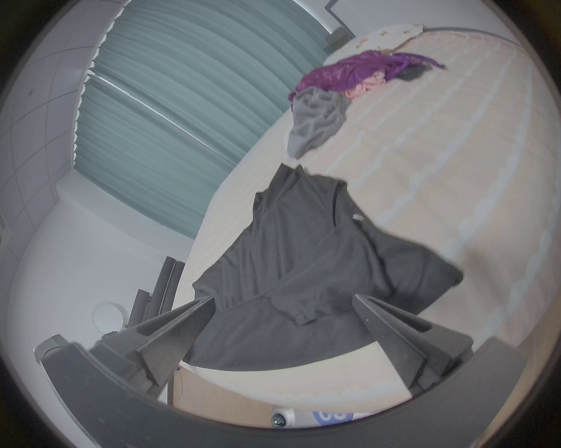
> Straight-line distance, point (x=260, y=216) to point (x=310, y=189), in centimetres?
roughly 15.8 centimetres
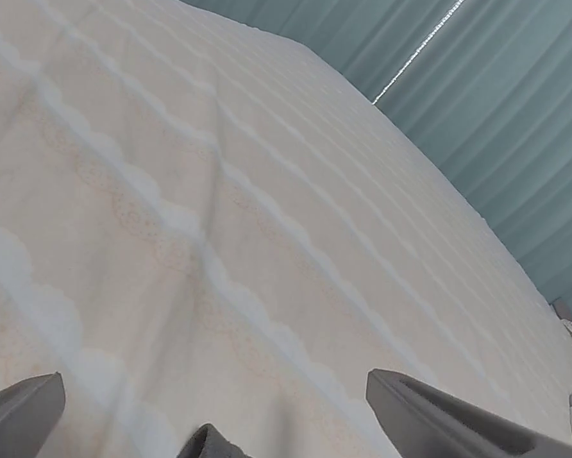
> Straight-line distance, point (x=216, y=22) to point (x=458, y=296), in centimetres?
roughly 59.6 centimetres
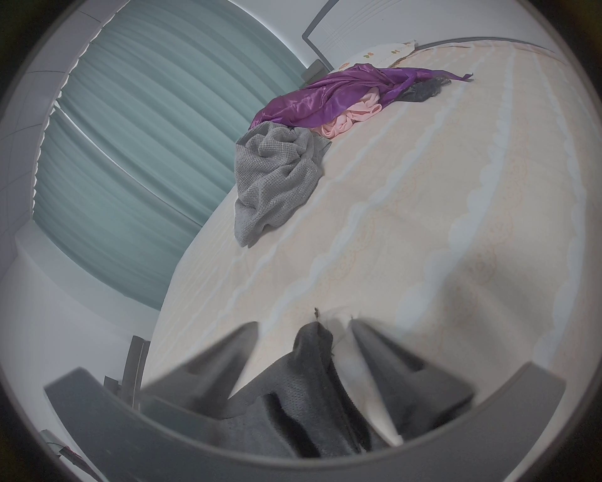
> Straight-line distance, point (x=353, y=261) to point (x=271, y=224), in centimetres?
roughly 14.1 centimetres
